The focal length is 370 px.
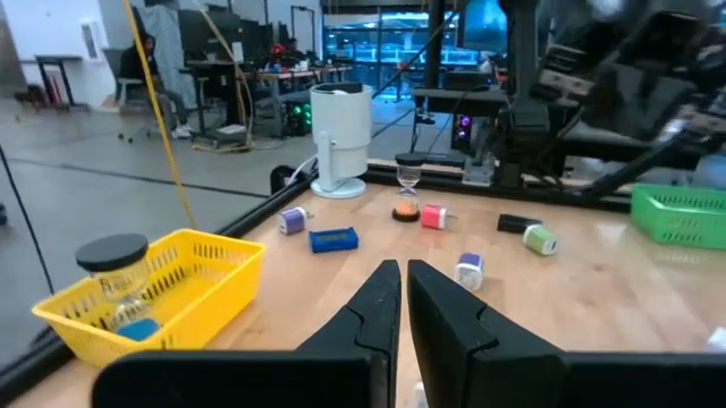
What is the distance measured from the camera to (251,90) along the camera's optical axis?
4166 millimetres

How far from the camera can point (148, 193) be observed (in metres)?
2.87

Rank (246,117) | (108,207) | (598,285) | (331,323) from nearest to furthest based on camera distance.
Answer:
(331,323) < (598,285) < (108,207) < (246,117)

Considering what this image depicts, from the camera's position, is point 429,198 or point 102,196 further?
point 102,196

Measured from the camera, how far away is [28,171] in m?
3.21

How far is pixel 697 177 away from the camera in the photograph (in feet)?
2.63

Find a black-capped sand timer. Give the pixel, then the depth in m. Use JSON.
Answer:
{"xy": [120, 275], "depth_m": 0.274}

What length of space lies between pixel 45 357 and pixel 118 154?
4191 mm

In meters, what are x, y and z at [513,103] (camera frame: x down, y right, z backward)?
(-0.179, 0.253, -0.629)

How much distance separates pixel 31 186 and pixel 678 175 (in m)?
3.96

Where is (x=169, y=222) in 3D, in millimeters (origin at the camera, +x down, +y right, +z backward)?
(98, -1291, -2404)

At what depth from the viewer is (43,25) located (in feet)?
16.27

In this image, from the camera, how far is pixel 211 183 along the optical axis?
10.159 ft

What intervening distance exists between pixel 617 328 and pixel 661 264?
180 mm

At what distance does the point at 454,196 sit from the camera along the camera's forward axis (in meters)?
0.67

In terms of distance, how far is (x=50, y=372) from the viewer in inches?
11.26

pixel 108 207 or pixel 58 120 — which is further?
pixel 58 120

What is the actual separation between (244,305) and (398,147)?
10.809 ft
